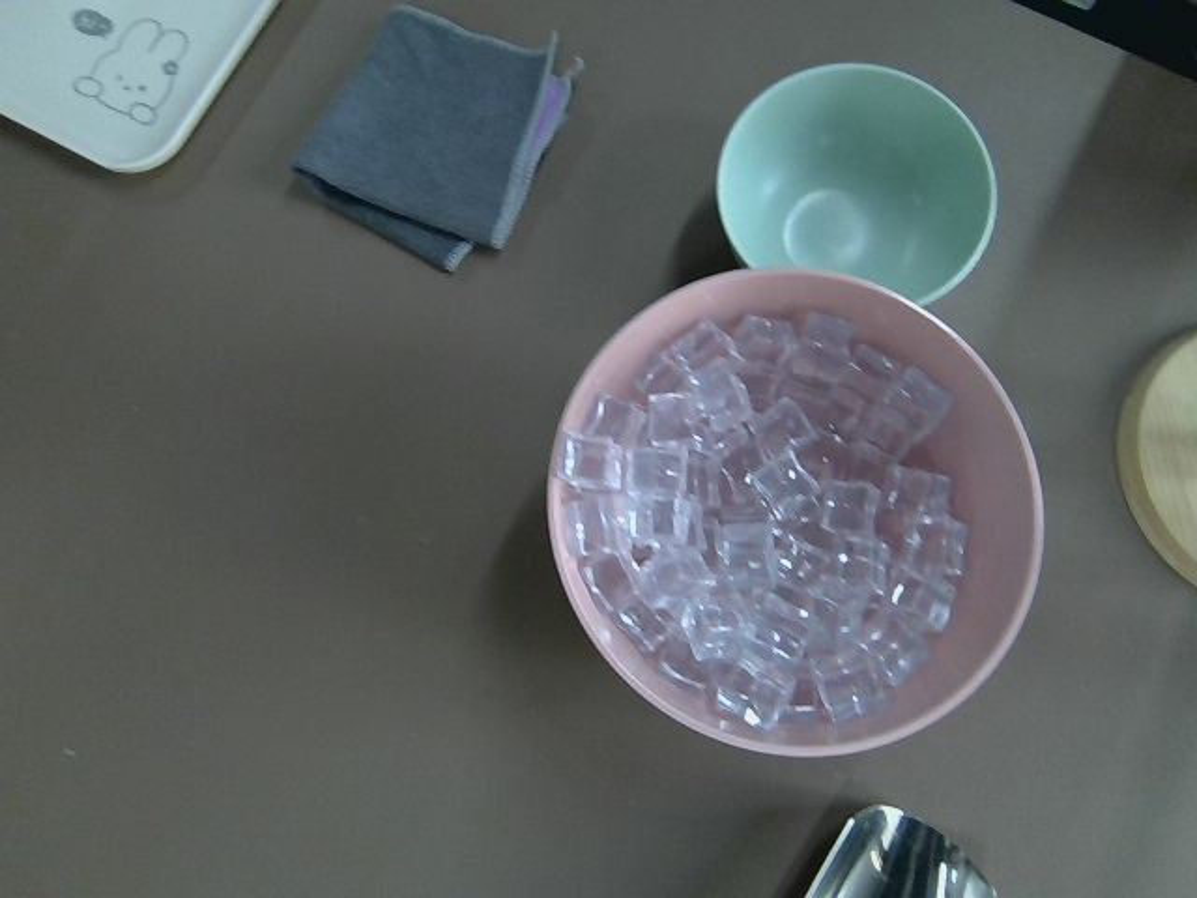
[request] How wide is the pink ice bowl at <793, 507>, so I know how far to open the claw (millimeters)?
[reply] Approximately 197 millimeters
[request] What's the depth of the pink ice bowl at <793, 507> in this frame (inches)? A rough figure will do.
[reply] Approximately 16 inches
